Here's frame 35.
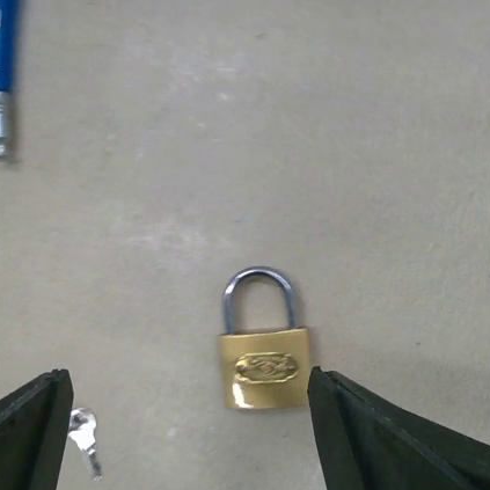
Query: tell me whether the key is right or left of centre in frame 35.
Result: Left
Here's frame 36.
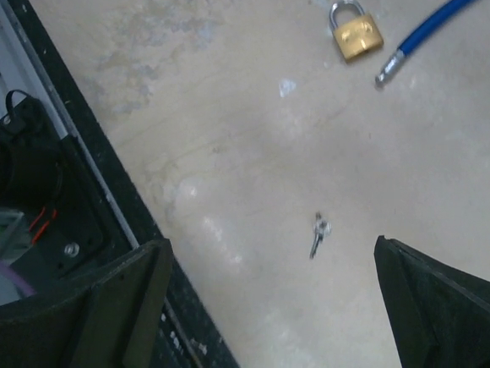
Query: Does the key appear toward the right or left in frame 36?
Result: Right
